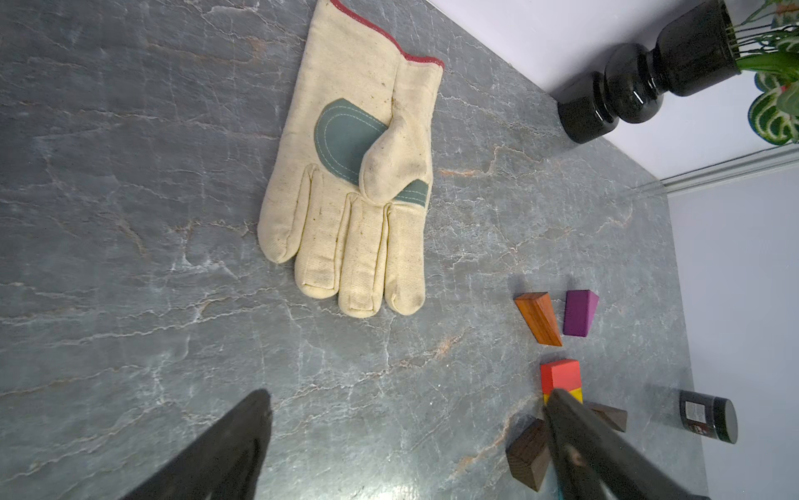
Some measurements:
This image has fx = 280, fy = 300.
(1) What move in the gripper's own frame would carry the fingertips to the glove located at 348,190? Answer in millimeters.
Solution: 44 mm left, 23 mm up, 160 mm forward.
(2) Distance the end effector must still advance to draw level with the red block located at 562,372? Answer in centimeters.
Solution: 17.1 cm.
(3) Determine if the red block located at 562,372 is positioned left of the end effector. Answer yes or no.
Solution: No.
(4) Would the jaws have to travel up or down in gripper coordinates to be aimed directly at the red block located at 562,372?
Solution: Down.
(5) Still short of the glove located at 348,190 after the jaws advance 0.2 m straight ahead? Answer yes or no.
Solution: No.
